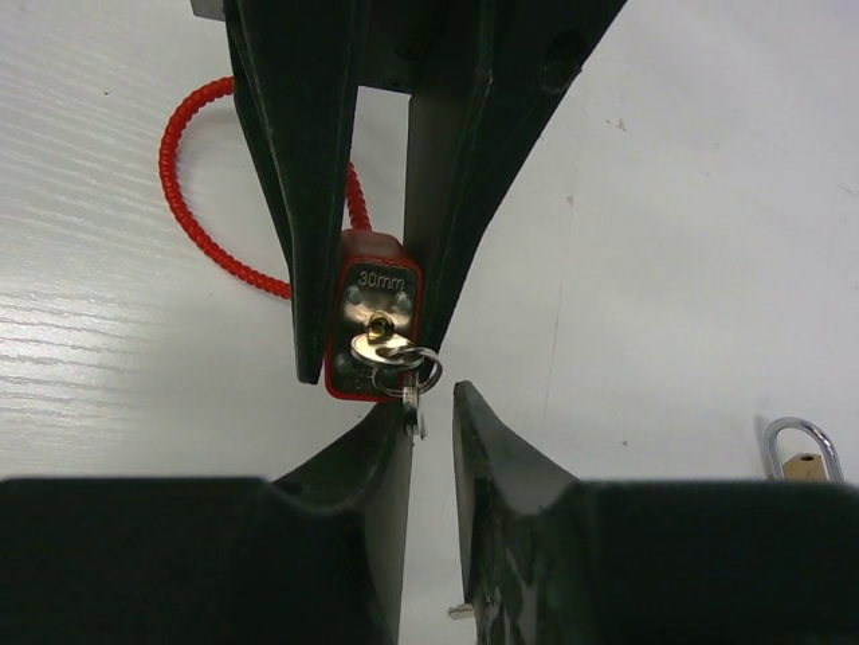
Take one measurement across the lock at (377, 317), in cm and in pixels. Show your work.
True size ≈ 1.8 cm
Edges: (334, 312), (417, 322)
Apparent size = √((417 - 334)² + (322 - 312)²) = 84 px
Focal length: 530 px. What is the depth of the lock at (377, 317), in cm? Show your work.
Distance = focal length × true size / apparent size = 530 × 1.8 / 84 = 11.4 cm
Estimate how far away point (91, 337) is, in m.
0.17
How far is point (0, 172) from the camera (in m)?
0.16
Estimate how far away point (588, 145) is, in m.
0.28
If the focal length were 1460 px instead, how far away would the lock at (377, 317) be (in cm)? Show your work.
Distance = focal length × true size / apparent size = 1460 × 1.8 / 84 = 31.3 cm
